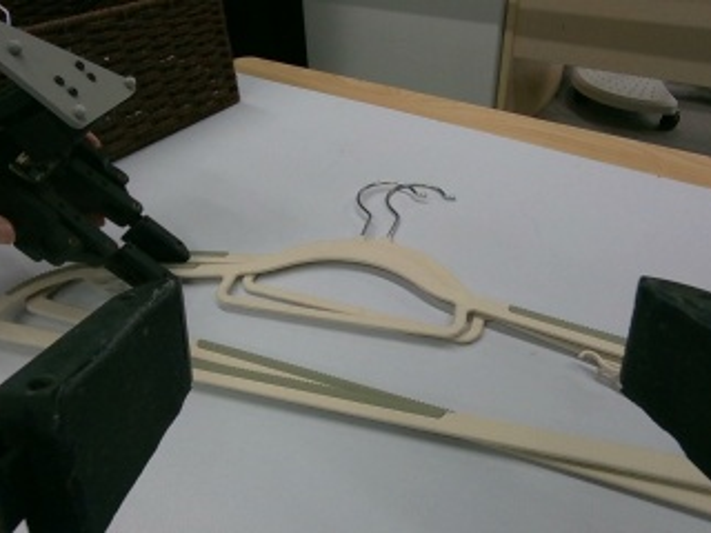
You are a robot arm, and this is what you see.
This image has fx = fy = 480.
The camera sees point (x=574, y=114) at a depth of 1810 millimetres.
The camera sees point (x=394, y=98) at a depth of 574 millimetres.
The camera sees point (x=365, y=154) at a depth of 437 millimetres.
The camera sees point (x=603, y=443) at a depth of 217 millimetres.
The camera sees point (x=216, y=307) at a depth of 303 millimetres.
The camera sees point (x=121, y=511) at a depth of 209 millimetres.
